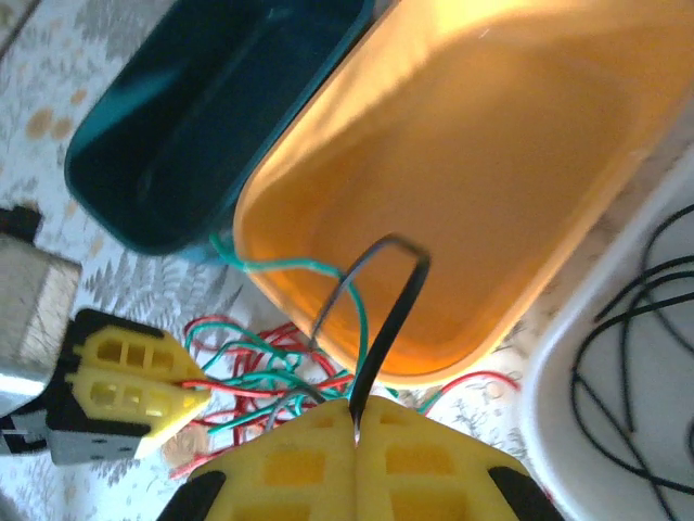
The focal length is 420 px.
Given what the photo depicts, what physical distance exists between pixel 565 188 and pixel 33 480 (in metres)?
0.424

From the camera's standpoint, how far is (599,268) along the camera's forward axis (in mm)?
173

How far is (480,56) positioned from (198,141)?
0.233 meters

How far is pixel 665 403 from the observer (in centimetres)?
20.3

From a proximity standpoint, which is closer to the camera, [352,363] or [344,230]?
[352,363]

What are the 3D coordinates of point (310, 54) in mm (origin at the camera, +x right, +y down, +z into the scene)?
(-33, -169, 347)

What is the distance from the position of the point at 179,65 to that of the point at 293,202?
173mm

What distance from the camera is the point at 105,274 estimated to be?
352 millimetres

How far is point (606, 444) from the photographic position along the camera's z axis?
0.666 ft

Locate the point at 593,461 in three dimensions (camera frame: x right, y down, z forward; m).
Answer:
(0.117, 0.097, 0.201)

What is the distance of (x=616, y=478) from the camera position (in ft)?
0.648

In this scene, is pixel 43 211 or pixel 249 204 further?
pixel 43 211

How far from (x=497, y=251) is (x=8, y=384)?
0.757ft

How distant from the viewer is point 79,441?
16.4 cm

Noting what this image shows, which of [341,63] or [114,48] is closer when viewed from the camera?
[341,63]

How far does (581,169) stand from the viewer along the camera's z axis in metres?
0.248

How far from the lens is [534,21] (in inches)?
10.71

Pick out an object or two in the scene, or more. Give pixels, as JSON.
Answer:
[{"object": "thin black cable", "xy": [394, 323]}]
